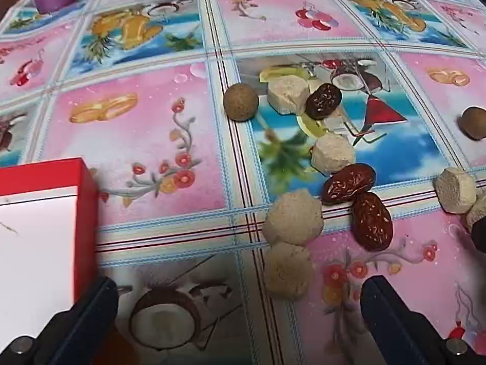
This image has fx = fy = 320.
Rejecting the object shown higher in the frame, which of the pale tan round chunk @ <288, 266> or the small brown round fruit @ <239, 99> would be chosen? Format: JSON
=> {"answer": "the pale tan round chunk"}
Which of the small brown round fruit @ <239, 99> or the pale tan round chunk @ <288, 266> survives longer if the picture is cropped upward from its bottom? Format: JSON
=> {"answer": "the small brown round fruit"}
